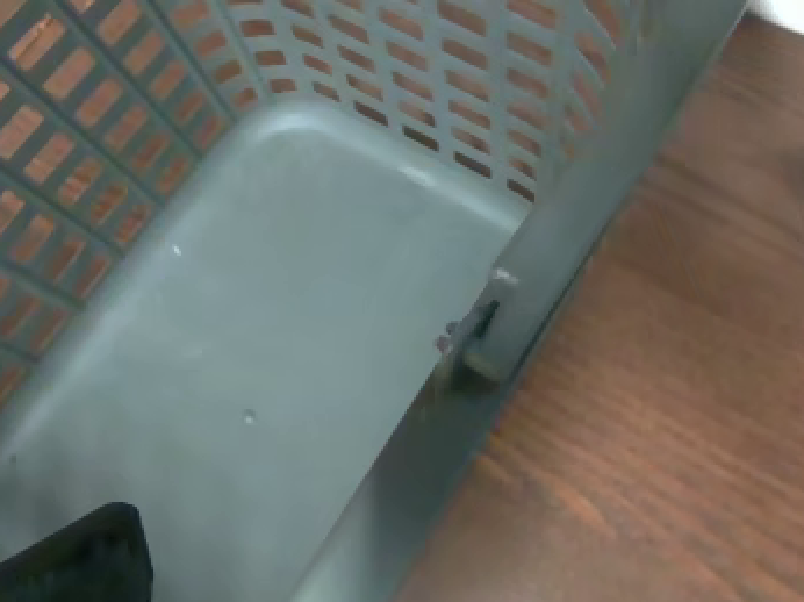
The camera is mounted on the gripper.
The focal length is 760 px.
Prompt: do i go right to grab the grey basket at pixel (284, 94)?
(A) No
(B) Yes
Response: A

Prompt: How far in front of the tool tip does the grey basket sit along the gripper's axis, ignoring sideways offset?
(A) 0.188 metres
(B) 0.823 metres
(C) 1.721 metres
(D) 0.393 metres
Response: D

